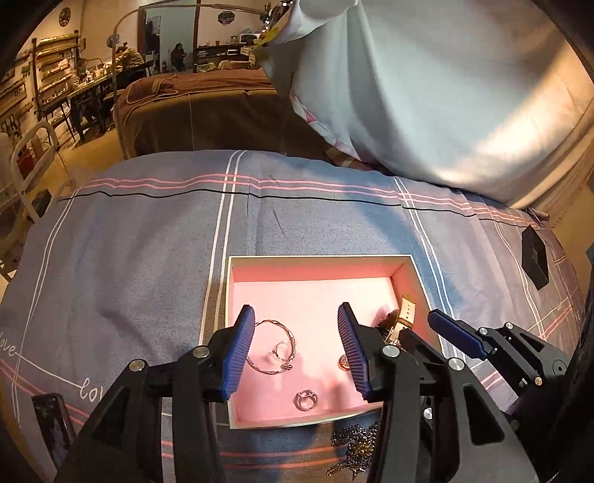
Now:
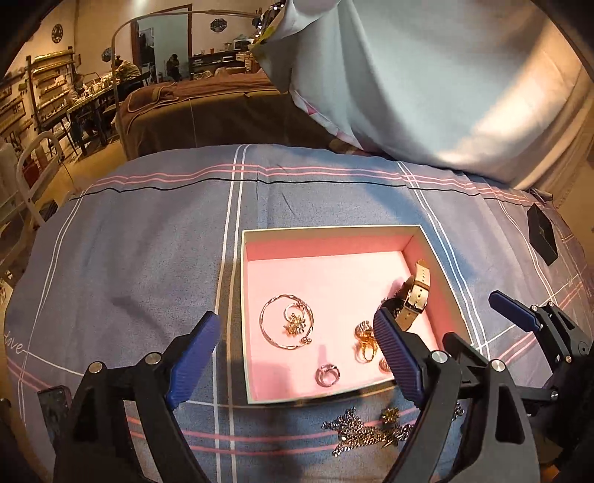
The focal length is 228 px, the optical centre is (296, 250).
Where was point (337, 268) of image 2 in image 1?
[323, 294]
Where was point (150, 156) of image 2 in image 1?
[143, 157]
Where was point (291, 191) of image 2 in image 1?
[283, 208]
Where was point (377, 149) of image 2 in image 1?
[374, 161]
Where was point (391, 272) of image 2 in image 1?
[377, 299]
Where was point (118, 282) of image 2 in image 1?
[107, 295]
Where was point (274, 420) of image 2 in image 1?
[255, 438]
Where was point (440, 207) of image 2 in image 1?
[434, 229]
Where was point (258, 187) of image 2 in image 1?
[249, 201]
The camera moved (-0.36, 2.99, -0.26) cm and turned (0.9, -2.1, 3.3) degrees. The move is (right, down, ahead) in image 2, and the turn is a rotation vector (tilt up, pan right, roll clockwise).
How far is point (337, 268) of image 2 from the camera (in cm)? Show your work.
Same point in image 1: (323, 294)
Lens distortion: small
Without the rotation = (323, 294) rotated by (-0.9, 2.1, -3.3) degrees = (334, 296)
Shift in y = 296 - 268 = 28 px
Pixels from centre = 296 - 250 = 46 px
Depth = (focal length * move down - pixels from centre * move ahead) / shift = (228 * 2.99 - 46 * (-0.26)) / 28 = (681.72 - (-11.96)) / 28 = 693.68 / 28 = 24.8 cm
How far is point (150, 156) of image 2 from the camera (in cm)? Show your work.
Same point in image 1: (143, 157)
Lens distortion: too large to triangulate
Depth by eye ≈ 34.5 cm
